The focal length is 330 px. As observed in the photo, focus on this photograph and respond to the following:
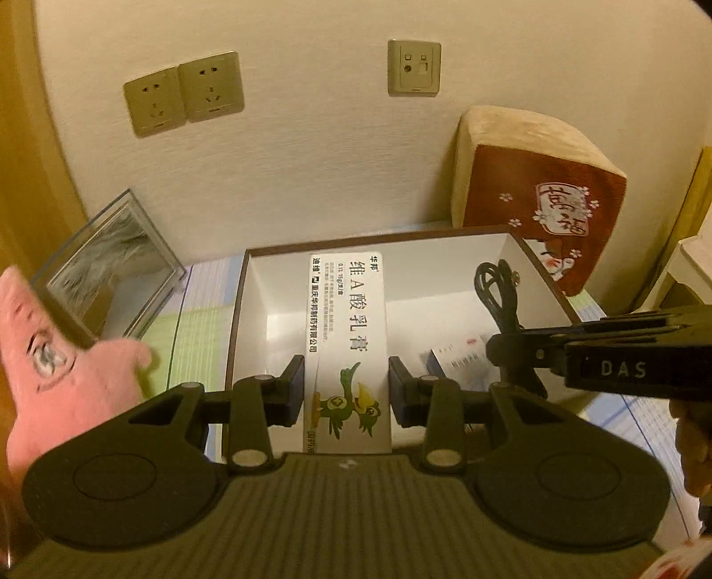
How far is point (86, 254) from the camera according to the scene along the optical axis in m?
0.344

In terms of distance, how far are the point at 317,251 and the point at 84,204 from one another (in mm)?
409

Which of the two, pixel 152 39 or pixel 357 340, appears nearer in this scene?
pixel 357 340

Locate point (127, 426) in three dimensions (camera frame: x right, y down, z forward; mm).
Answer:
(-53, 34, 62)

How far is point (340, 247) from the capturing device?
38.7 cm

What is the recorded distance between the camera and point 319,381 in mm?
133

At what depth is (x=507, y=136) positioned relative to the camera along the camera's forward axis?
0.355 m

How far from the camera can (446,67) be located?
1.386 feet

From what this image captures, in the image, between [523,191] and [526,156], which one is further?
[523,191]

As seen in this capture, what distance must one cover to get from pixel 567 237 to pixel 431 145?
0.863 feet

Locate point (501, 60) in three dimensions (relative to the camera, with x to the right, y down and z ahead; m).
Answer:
(0.259, -0.372, 0.422)

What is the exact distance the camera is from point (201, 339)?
425mm

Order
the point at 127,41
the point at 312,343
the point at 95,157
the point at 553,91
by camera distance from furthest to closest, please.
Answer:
1. the point at 553,91
2. the point at 95,157
3. the point at 127,41
4. the point at 312,343

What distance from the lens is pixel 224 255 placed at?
55.1 cm

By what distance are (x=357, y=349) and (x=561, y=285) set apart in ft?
1.464

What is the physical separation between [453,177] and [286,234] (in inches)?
12.28

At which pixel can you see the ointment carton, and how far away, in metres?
(345, 330), 0.145 metres

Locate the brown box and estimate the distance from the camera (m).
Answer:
(550, 285), 0.324 m

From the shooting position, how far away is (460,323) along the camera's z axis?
43.0cm
